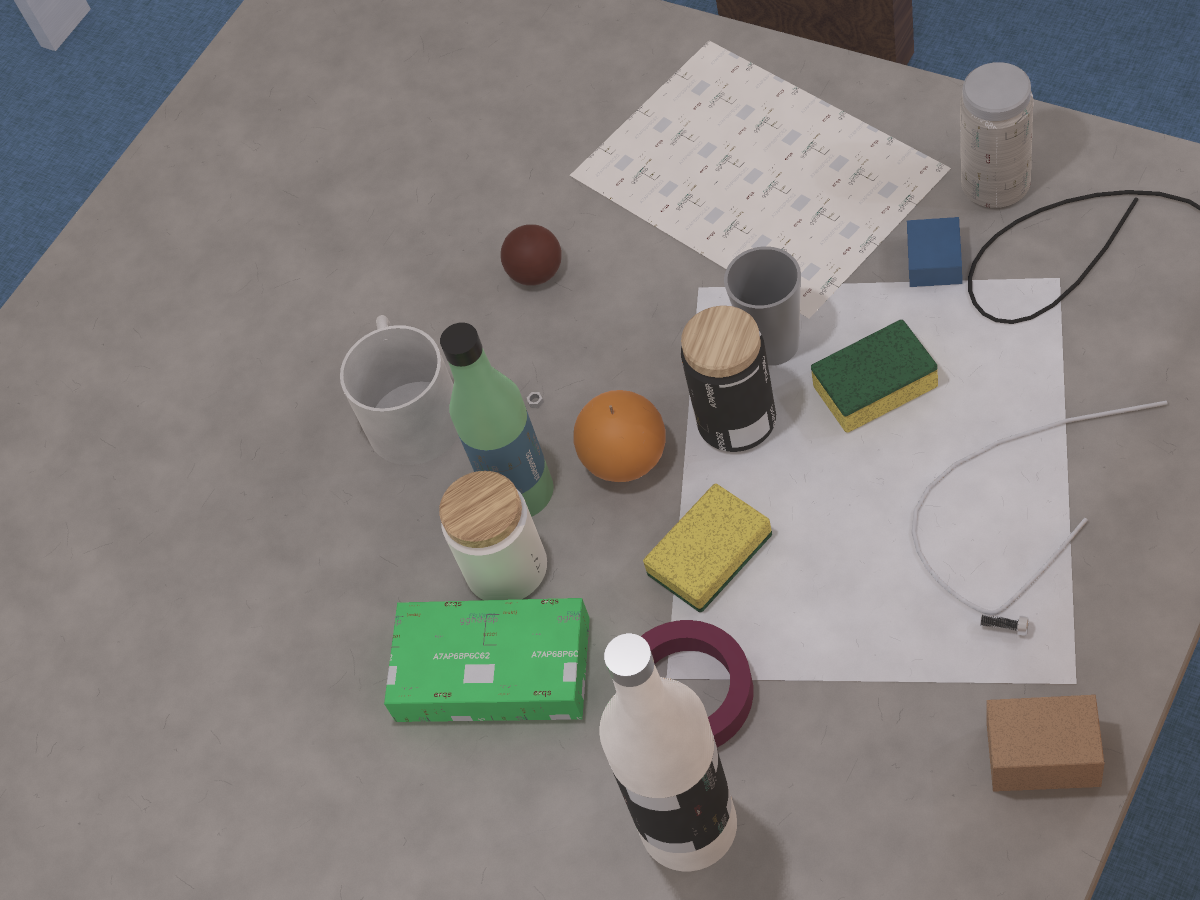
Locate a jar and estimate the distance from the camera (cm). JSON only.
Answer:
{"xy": [728, 378], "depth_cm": 154.5}

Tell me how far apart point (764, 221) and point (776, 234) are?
0.78 inches

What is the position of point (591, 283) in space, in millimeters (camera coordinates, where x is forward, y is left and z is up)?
(1766, 8, 155)

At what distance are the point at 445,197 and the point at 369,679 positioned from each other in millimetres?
516

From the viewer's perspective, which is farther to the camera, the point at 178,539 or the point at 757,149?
the point at 757,149

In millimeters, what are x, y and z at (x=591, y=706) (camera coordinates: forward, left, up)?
(1537, 7, -208)

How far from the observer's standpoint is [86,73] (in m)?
3.38

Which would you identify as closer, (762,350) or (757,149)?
(762,350)

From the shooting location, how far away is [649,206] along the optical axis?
1.80 meters

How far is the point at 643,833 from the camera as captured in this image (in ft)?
4.63

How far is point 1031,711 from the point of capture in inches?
55.94

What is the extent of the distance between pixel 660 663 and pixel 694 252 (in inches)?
16.57

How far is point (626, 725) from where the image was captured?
1.27 m

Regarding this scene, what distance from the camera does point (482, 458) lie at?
1.56 m

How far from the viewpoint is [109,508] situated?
1.72 m

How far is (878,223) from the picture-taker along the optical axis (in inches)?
68.68

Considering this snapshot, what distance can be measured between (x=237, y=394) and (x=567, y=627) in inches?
17.10
